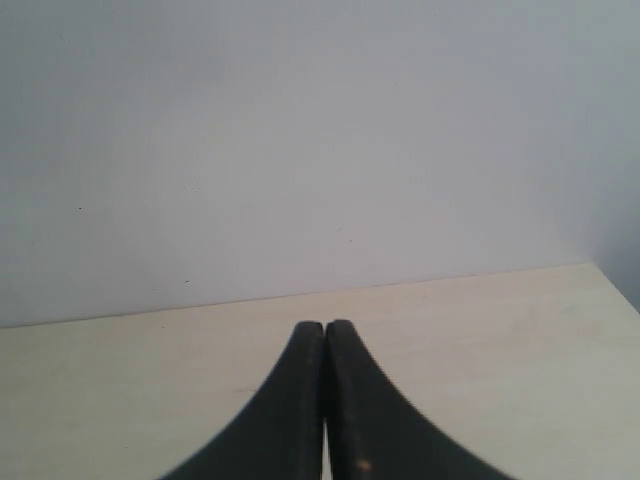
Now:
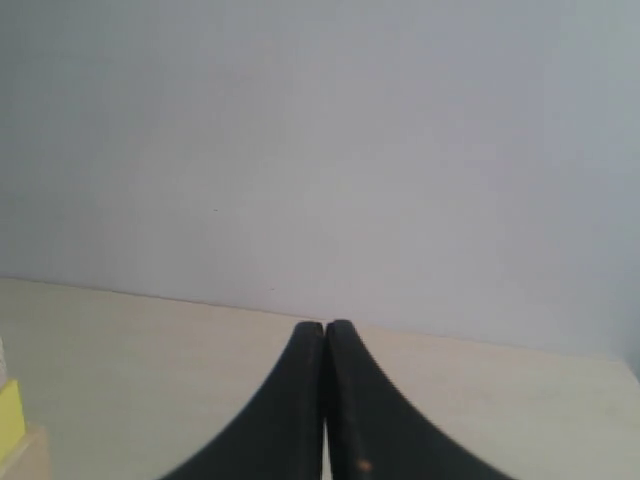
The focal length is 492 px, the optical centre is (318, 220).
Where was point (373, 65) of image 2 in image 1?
out of view
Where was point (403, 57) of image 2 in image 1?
out of view
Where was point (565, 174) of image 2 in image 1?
[502, 80]
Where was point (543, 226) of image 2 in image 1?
[484, 146]
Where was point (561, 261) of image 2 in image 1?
[508, 180]
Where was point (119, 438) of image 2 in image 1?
out of view
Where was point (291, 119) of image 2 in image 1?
[143, 77]
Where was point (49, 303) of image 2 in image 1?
out of view
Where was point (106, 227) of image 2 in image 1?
out of view
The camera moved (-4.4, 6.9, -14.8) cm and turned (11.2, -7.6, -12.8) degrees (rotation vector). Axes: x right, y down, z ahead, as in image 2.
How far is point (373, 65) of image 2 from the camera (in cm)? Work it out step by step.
Match in image 1: out of view, so can't triangulate
Depth by eye ~ 64.4 cm
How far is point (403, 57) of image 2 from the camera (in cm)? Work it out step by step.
Match in image 1: out of view, so can't triangulate
Depth by eye ~ 63.5 cm
